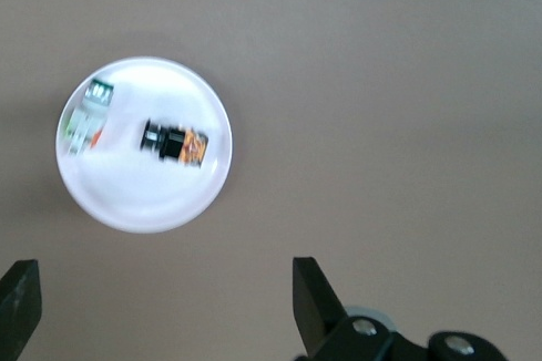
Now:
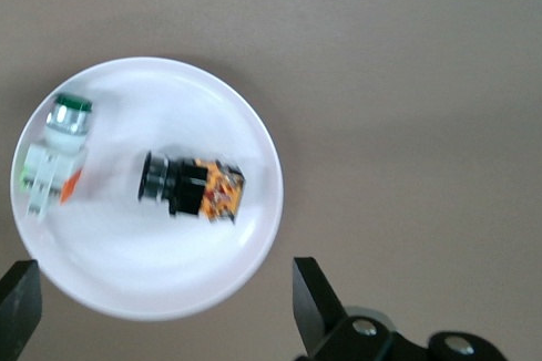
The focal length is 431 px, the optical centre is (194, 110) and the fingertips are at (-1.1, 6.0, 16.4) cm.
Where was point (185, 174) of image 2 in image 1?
[171, 134]
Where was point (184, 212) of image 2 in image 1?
[169, 156]
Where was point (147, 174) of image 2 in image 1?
[147, 134]
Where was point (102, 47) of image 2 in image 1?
[121, 50]
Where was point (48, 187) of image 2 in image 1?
[83, 137]
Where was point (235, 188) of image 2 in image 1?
[202, 145]
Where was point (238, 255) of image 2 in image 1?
[203, 189]
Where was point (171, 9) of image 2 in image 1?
[168, 29]
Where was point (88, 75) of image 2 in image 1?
[112, 68]
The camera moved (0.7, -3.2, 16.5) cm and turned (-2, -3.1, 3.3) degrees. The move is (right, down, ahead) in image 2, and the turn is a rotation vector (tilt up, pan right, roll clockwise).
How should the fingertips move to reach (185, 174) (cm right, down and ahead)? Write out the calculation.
In image 1: (171, 134)
Lens distortion: small
With the camera's turn undone = (171, 134) rotated by (2, 3.1, -3.3) degrees = (195, 120)
Disparity in y = 120 - 174 = -54 px
Pixels from centre = 120 - 110 = 10 px
Depth = (focal length * move down - pixels from centre * move ahead) / disparity = (431 * (-3.2) - 10 * 16.5) / (-54) = (-1379.2 - 165) / (-54) = -1544.2 / (-54) = 28.6 cm
Right of the camera = (x - centre x) * depth / focal length = (185 - 194) * 28.6 / 431 = -0.6 cm
Down from the camera = (y - centre y) * depth / focal length = (174 - 110) * 28.6 / 431 = 4.2 cm
Offset = (right, down, depth) - fingertips = (-0.6, 4.2, 28.6) - (-1.1, 6.0, 16.4) = (0.5, -1.8, 12.2) cm
Between the fingers? no
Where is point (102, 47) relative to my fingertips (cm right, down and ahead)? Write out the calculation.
In image 1: (121, 50)
Lens distortion: small
With the camera's turn undone = (121, 50) rotated by (2, 3.1, -3.3) degrees = (141, 39)
Disparity in x = 141 - 102 = 39 px
Pixels from centre = 141 - 194 = -53 px
Depth = (focal length * move right - pixels from centre * move ahead) / disparity = (431 * 0.7 - (-53) * 16.5) / 39 = (301.7 - (-874.5)) / 39 = 1176.2 / 39 = 30.2 cm
Right of the camera = (x - centre x) * depth / focal length = (102 - 194) * 30.2 / 431 = -6.4 cm
Down from the camera = (y - centre y) * depth / focal length = (47 - 110) * 30.2 / 431 = -4.4 cm
Offset = (right, down, depth) - fingertips = (-6.4, -4.4, 30.2) - (-1.1, 6.0, 16.4) = (-5.3, -10.4, 13.8) cm
Between the fingers? no
